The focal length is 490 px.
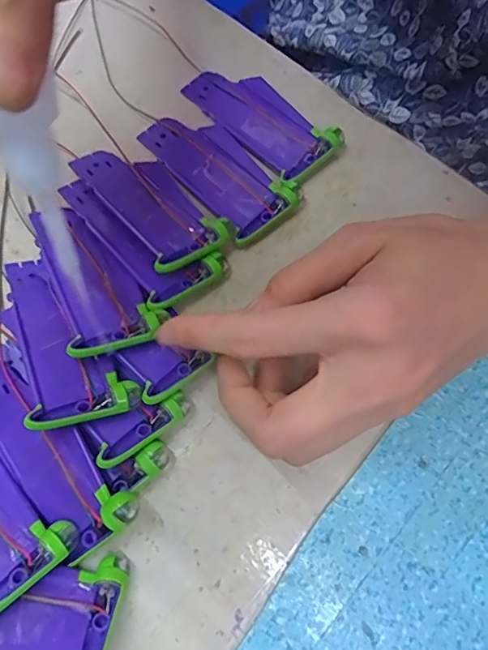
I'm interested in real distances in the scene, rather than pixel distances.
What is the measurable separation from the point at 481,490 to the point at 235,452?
0.345 feet

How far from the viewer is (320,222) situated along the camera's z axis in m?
0.255

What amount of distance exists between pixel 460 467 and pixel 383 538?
45mm

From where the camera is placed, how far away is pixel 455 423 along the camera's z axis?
0.712ft

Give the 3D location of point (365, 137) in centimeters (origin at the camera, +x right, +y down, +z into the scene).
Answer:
(6.7, -10.3, 27.2)

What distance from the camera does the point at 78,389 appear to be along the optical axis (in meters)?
0.202

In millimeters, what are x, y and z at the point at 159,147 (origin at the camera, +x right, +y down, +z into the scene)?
(-46, -96, 267)

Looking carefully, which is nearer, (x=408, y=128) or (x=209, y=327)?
(x=209, y=327)

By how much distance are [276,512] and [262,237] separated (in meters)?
0.130

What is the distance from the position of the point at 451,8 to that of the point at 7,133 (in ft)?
1.000

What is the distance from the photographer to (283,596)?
193 millimetres

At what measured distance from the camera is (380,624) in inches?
7.49

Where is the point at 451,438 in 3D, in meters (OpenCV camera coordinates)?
(0.091, 0.049, 0.215)

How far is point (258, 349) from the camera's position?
17.7 centimetres

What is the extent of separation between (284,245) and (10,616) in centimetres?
19.1

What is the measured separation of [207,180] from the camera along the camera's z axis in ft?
0.844

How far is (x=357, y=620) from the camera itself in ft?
0.624

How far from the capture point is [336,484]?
8.21 inches

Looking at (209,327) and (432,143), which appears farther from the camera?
(432,143)

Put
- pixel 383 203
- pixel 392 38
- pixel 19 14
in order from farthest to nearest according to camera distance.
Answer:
pixel 392 38 > pixel 383 203 > pixel 19 14

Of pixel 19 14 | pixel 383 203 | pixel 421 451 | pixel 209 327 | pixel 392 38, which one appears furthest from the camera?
pixel 392 38

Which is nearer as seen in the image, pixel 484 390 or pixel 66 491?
pixel 66 491

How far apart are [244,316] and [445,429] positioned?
107 millimetres
